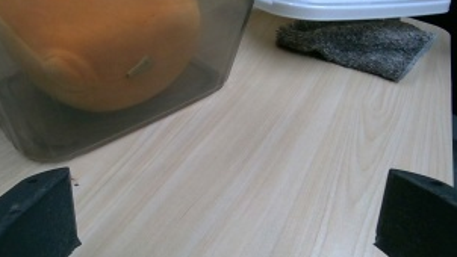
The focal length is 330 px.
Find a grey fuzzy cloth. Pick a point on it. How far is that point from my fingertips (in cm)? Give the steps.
Where the fingertips would meet: at (224, 180), depth ≈ 11.4 cm
Grey fuzzy cloth: at (377, 47), depth ≈ 38.0 cm
Ahead = object depth - fingertip depth = 38.0 - 11.4 = 26.6 cm
Right of the fingertips ≈ 20.1 cm
Down from the fingertips ≈ -13.7 cm
Distance = √(ahead² + right² + down²) = √(26.6² + 20.1² + (-13.7)²) = 36.0 cm
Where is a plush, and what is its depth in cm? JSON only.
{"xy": [99, 35], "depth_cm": 18.1}
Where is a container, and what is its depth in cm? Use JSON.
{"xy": [88, 55], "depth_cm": 18.4}
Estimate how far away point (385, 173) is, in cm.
26.0
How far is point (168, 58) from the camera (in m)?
0.231
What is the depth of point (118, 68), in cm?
20.7
